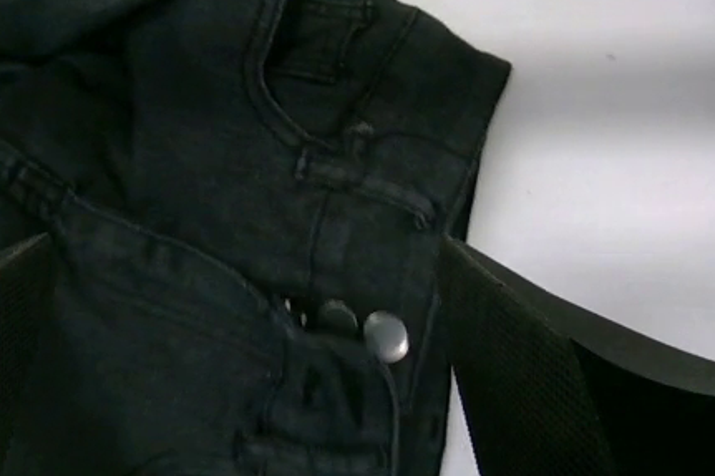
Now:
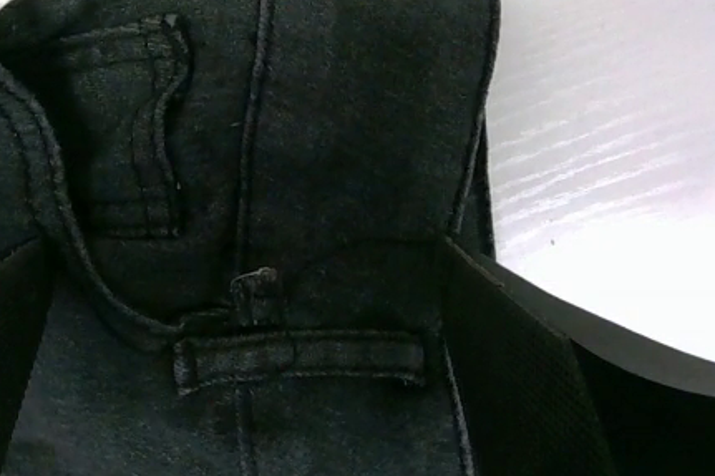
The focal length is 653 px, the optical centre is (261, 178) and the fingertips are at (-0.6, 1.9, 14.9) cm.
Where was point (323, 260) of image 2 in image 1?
[399, 136]
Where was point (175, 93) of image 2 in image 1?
[361, 27]
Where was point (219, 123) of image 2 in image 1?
[375, 49]
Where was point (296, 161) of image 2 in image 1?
[404, 84]
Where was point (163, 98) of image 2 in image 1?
[355, 27]
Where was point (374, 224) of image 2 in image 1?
[432, 134]
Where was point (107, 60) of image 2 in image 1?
[326, 14]
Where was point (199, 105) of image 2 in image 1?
[371, 35]
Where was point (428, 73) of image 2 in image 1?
[475, 79]
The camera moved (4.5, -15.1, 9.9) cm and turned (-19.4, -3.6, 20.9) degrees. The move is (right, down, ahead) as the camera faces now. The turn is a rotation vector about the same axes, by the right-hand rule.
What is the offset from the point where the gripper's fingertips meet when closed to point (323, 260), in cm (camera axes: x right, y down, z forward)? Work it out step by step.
Same point in image 1: (399, 136)
Lens distortion: small
Corrected for the turn = (399, 136) rotated by (19.4, 3.6, -20.9) degrees = (388, -160)
Parallax in y = -160 - 260 = -420 px
Pixels from centre = -160 - 178 = -338 px
Depth = (focal length · move down - pixels from centre · move ahead) / parallax = (653 · (-15.1) - (-338) · 9.9) / (-420) = (-9860.3 - (-3346.2)) / (-420) = -6514.1 / (-420) = 15.5 cm
Right of the camera = (x - centre x) · depth / focal length = (323 - 261) · 15.5 / 653 = 1.5 cm
Down from the camera = (y - centre y) · depth / focal length = (260 - 178) · 15.5 / 653 = 1.9 cm
From the fingertips = (right, down, depth) - fingertips = (1.5, 1.9, 15.5) - (-0.6, 1.9, 14.9) = (2.1, 0.0, 0.6) cm
Between the fingers? maybe
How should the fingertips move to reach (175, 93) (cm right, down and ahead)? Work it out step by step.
Same point in image 1: (361, 27)
Lens distortion: small
Corrected for the turn = (361, 27) rotated by (19.4, 3.6, -20.9) degrees = (307, -275)
Parallax in y = -275 - 93 = -368 px
Pixels from centre = -275 - 178 = -453 px
Depth = (focal length · move down - pixels from centre · move ahead) / parallax = (653 · (-15.1) - (-453) · 9.9) / (-368) = (-9860.3 - (-4484.7)) / (-368) = -5375.6 / (-368) = 14.6 cm
Right of the camera = (x - centre x) · depth / focal length = (175 - 261) · 14.6 / 653 = -1.9 cm
Down from the camera = (y - centre y) · depth / focal length = (93 - 178) · 14.6 / 653 = -1.9 cm
From the fingertips = (right, down, depth) - fingertips = (-1.9, -1.9, 14.6) - (-0.6, 1.9, 14.9) = (-1.3, -3.8, -0.3) cm
Between the fingers? no
